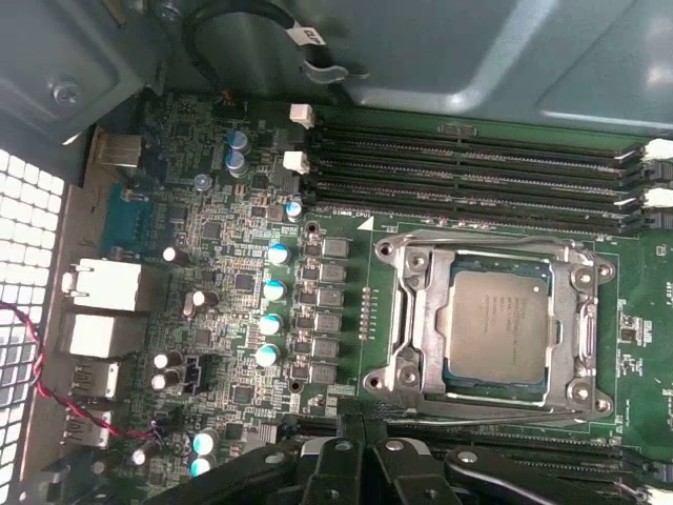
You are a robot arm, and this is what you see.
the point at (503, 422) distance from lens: 171 millimeters
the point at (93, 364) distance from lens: 159 millimeters
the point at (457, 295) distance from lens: 171 millimeters
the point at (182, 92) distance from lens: 190 millimeters
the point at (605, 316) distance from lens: 179 millimeters
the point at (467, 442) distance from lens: 168 millimeters
